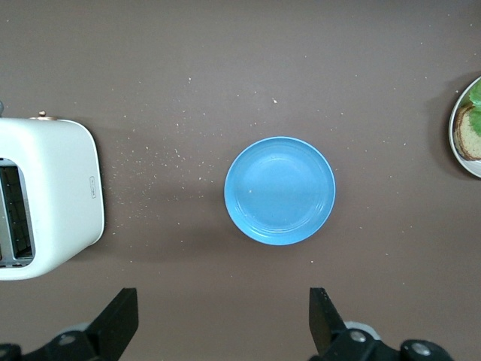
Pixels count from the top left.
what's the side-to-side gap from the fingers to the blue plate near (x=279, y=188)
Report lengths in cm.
Estimate: 7.7cm right.
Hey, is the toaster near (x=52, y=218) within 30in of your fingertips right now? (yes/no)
Yes
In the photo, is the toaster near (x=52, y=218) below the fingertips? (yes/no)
No.
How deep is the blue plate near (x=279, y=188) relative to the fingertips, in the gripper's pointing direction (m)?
Close to 0.376m.
